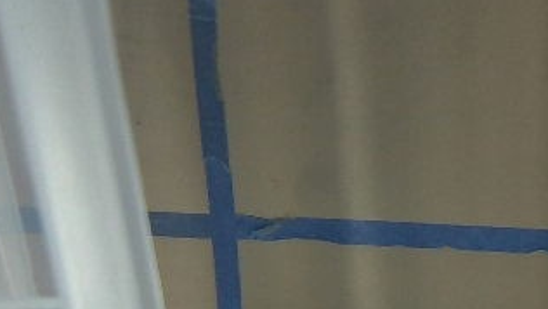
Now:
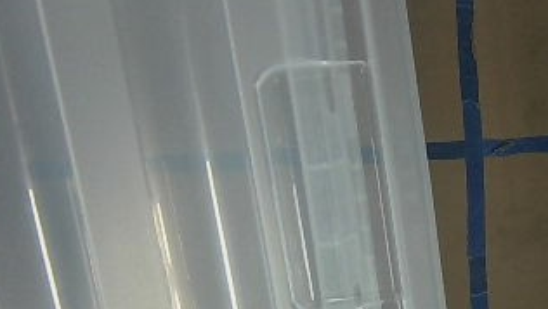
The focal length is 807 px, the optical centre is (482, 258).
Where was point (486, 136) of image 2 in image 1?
[241, 211]
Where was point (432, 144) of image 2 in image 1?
[160, 216]
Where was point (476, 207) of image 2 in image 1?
[228, 306]
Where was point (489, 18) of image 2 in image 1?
[241, 39]
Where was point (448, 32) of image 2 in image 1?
[179, 55]
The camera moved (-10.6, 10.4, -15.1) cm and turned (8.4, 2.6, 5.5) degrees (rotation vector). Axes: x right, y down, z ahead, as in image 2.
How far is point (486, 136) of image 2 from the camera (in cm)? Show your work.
In image 1: (241, 211)
Lens distortion: small
Corrected for the turn = (241, 211) rotated by (-8.4, -2.6, -5.5) degrees = (202, 355)
Parallax in x = 202 − 486 = -284 px
Pixels from centre = 202 − 482 = -280 px
Depth = (focal length × move right − pixels from centre × move ahead) / parallax = (807 × (-10.6) − (-280) × (-15.1)) / (-284) = (-8554.2 − 4228) / (-284) = -12782.2 / (-284) = 45.0 cm
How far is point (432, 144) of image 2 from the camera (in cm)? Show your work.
In image 1: (160, 216)
Lens distortion: small
Corrected for the turn = (160, 216) rotated by (-8.4, -2.6, -5.5) degrees = (118, 369)
Parallax in x = 118 − 432 = -314 px
Pixels from centre = 118 − 482 = -364 px
Depth = (focal length × move right − pixels from centre × move ahead) / parallax = (807 × (-10.6) − (-364) × (-15.1)) / (-314) = (-8554.2 − 5496.4) / (-314) = -14050.6 / (-314) = 44.7 cm
